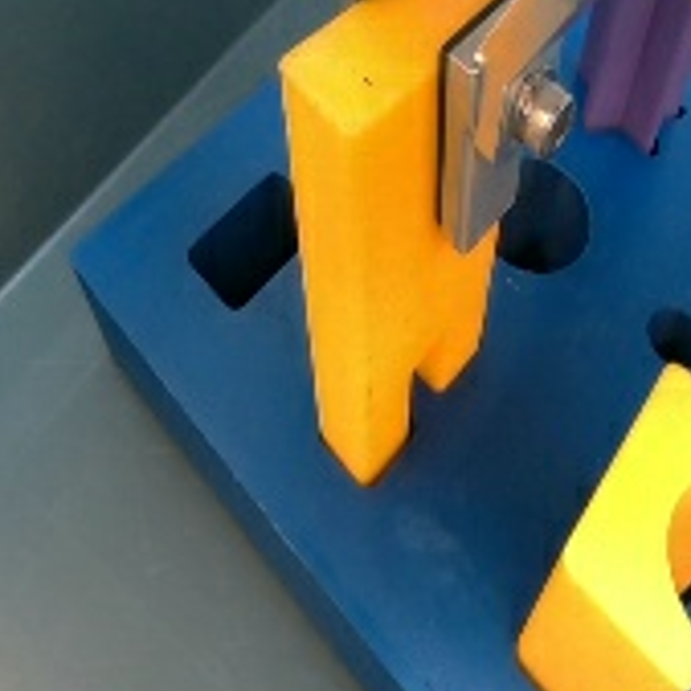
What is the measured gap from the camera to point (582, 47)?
9.86 inches

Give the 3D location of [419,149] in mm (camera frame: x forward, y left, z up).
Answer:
(121, -14, 29)

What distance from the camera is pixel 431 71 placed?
0.367ft

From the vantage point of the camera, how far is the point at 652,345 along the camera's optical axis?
0.686 feet

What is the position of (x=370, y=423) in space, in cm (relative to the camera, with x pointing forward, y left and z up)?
(16.6, -0.7, -1.5)

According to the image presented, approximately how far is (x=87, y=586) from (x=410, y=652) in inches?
4.68

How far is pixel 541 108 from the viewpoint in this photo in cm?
10.7

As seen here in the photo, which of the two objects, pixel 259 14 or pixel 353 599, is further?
pixel 259 14

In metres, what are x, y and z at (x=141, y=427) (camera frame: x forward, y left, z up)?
(0.247, 0.076, -0.022)

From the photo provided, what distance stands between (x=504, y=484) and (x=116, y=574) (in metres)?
0.133

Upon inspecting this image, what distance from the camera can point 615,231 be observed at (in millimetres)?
217

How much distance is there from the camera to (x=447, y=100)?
11.6 cm

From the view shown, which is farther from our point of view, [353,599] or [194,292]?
[194,292]

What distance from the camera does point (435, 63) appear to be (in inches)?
4.42

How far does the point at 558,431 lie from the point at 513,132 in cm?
9.3

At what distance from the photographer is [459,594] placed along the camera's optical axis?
0.167 metres

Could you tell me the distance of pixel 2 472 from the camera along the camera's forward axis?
242 millimetres

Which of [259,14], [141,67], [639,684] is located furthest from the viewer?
[259,14]

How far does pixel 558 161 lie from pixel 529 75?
0.135 meters

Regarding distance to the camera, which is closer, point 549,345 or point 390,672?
point 390,672

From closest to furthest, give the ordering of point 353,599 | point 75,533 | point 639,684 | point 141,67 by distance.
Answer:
point 639,684 → point 353,599 → point 75,533 → point 141,67

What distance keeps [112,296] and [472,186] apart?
0.437 ft

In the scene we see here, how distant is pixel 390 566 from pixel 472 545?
0.88 inches
